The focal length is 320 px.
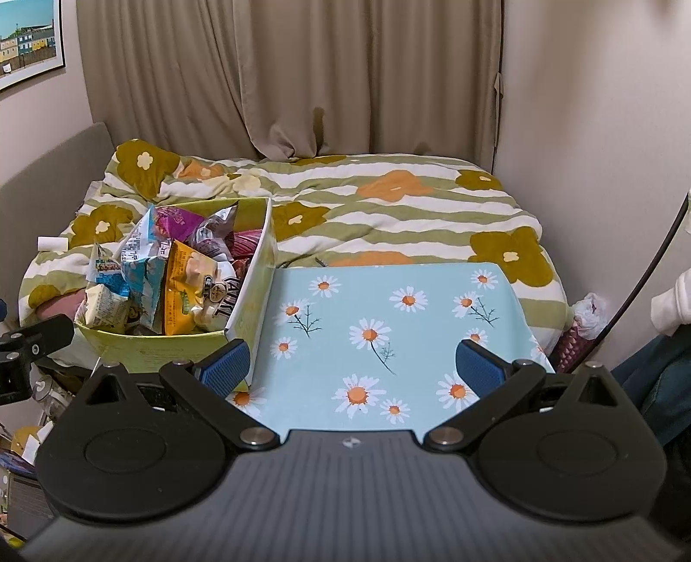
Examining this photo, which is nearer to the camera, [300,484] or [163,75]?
[300,484]

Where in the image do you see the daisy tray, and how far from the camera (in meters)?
[389,303], 0.511 meters

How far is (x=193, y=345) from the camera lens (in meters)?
0.32

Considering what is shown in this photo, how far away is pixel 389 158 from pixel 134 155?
115.5 cm

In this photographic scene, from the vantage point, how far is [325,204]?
1118 millimetres

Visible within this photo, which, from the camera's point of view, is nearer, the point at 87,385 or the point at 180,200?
the point at 87,385

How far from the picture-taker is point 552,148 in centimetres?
99.8

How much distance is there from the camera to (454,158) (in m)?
1.49

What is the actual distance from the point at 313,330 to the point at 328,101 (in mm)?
1212

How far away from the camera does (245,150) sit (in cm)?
153.5

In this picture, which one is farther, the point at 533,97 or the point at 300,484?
the point at 533,97

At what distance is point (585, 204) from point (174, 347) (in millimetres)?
1168

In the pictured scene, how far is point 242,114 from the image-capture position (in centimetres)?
137.2

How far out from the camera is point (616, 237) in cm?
71.9

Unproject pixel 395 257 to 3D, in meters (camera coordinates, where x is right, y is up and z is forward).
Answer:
(0.127, 0.032, 0.906)

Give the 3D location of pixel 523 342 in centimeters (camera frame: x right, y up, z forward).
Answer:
(24.9, -10.6, 40.8)

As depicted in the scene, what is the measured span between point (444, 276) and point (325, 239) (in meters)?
0.46

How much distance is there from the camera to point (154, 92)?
1251 millimetres
